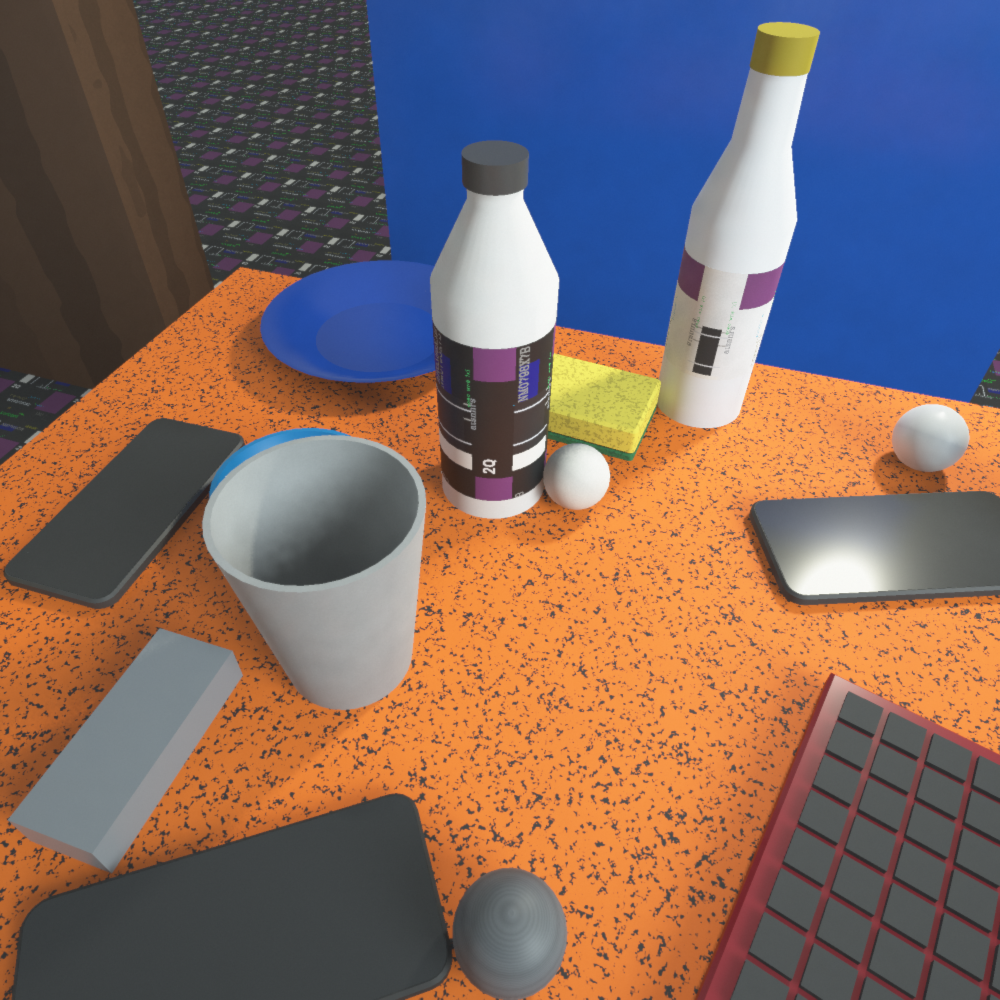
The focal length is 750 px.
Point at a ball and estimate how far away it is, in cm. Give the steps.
Pixel: (576, 476)
Edges: (561, 447), (590, 505)
Size in pixels = sqrt((590 - 561)^2 + (505 - 447)^2) = 65 px
Physical size ≈ 3.8 cm
Distance = focal length * physical size / size in pixels = 750 * 3.8 / 65 = 43.8 cm
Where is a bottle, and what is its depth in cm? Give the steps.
Pixel: (737, 239)
Edges: (682, 423), (799, 24)
Size in pixels = sqrt((799 - 682)^2 + (423 - 24)^2) = 416 px
Physical size ≈ 23.3 cm
Distance = focal length * physical size / size in pixels = 750 * 23.3 / 416 = 42.0 cm
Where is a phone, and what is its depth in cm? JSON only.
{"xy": [882, 546], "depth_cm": 42.8}
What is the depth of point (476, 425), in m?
0.403
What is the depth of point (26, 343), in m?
1.626
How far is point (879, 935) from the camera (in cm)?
27.8
